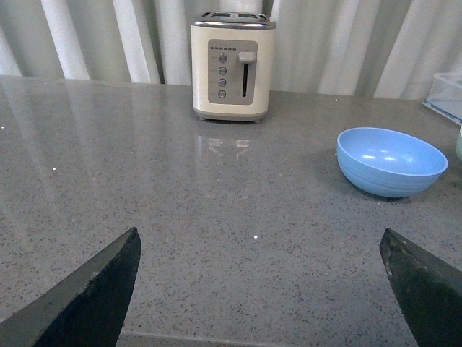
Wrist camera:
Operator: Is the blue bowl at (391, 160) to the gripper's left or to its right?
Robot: right
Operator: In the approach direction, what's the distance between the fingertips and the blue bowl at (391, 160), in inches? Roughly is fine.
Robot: 12 inches
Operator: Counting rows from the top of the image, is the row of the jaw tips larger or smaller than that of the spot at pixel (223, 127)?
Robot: larger
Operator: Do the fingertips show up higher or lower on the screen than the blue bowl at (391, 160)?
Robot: lower
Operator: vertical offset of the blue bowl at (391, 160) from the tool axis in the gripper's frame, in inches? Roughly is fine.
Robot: 5 inches down
